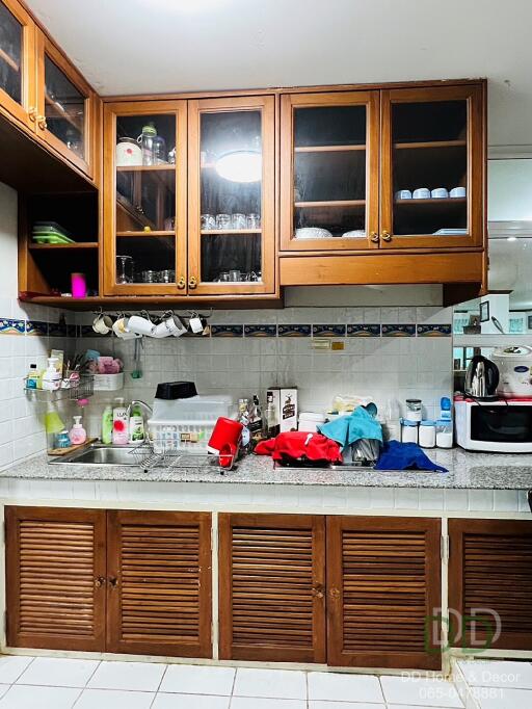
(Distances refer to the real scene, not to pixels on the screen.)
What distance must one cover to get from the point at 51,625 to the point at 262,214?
1935 mm

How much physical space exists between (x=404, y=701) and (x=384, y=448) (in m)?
0.96

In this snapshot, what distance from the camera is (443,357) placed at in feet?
7.50

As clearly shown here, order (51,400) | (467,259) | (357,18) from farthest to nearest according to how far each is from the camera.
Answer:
(51,400) > (467,259) > (357,18)

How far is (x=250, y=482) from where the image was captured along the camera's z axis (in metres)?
1.71

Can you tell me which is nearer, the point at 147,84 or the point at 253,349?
the point at 147,84

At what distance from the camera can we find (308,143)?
190cm

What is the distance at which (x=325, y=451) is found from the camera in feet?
6.33

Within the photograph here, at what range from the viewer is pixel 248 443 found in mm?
2141

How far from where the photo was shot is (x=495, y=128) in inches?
84.4

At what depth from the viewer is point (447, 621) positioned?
167 cm

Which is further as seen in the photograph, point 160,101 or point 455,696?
point 160,101

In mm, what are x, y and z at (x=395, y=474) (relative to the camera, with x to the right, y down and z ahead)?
(532, 493, 1782)

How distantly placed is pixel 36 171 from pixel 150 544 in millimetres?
1589

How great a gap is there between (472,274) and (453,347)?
1.99 ft

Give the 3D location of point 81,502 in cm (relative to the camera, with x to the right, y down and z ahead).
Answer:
(-76, 61, 178)

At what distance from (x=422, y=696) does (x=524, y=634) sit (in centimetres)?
46

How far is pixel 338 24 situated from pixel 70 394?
2019 millimetres

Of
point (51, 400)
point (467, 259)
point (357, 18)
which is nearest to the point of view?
point (357, 18)

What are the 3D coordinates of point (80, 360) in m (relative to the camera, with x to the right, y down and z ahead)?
(-1.01, 0.03, 2.36)

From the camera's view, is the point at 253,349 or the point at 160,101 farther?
the point at 253,349

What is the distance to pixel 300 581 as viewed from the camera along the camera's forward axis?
5.60 ft

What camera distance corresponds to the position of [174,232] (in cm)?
194
